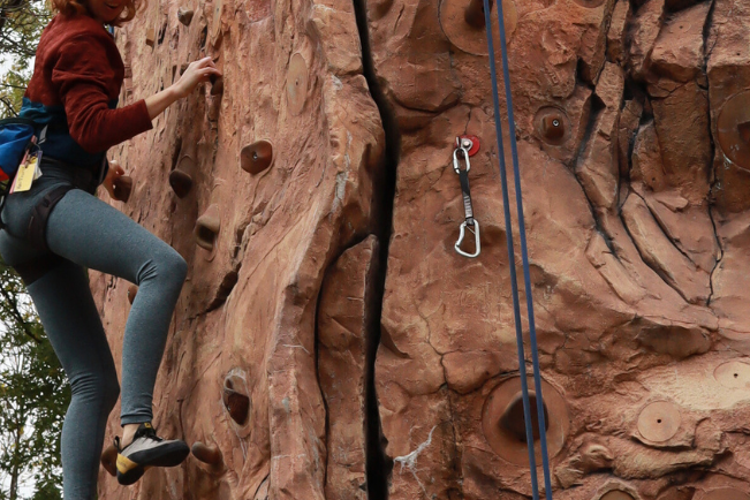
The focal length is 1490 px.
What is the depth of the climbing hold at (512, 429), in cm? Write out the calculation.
Edge pixels: (516, 376), (515, 464)
Actual span ≈ 23.4 cm
Span in pixels = √((516 - 515)² + (464 - 376)²) = 88 px
Distance from the camera = focal length × actual span / span in pixels = 1490 × 23.4 / 88 = 396.2 cm
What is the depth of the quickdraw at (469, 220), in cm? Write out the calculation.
Edge pixels: (464, 135), (467, 257)
Actual span ≈ 33.6 cm
Span in pixels = √((467 - 464)² + (257 - 135)²) = 122 px
Distance from the camera = focal length × actual span / span in pixels = 1490 × 33.6 / 122 = 410.4 cm
